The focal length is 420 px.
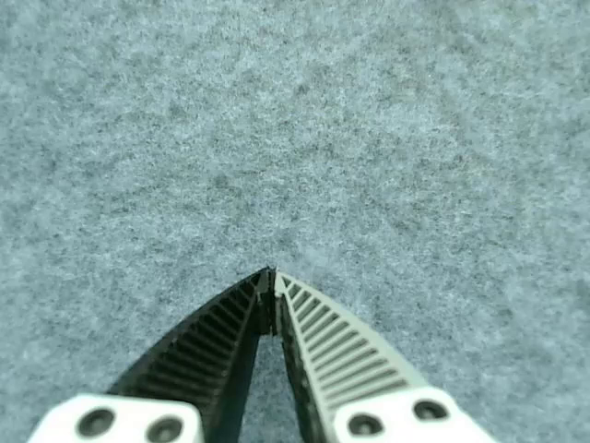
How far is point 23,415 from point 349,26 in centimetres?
16.2

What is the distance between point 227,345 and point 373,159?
7.5 cm

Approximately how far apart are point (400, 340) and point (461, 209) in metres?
0.046

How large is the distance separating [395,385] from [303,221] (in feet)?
0.210

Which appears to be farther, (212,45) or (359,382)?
(212,45)

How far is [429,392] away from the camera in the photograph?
76 millimetres

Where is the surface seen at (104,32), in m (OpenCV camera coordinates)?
(-0.062, -0.062, 0.136)

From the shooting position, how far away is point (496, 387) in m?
0.132

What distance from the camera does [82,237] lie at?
0.132 metres

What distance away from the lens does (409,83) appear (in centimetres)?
13.7

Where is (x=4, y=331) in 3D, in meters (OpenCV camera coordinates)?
(-0.090, 0.034, 0.130)

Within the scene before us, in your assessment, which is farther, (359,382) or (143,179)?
(143,179)

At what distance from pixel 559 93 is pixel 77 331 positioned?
0.173 meters

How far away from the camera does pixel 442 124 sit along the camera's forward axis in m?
0.137

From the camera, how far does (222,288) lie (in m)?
0.133

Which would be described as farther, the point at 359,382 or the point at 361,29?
the point at 361,29

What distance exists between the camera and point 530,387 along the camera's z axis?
5.21 inches

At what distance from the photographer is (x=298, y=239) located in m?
0.133

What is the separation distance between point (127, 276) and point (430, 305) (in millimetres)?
97

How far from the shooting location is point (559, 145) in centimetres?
13.7

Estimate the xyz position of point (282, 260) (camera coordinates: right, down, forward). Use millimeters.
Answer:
(-4, 12, 133)
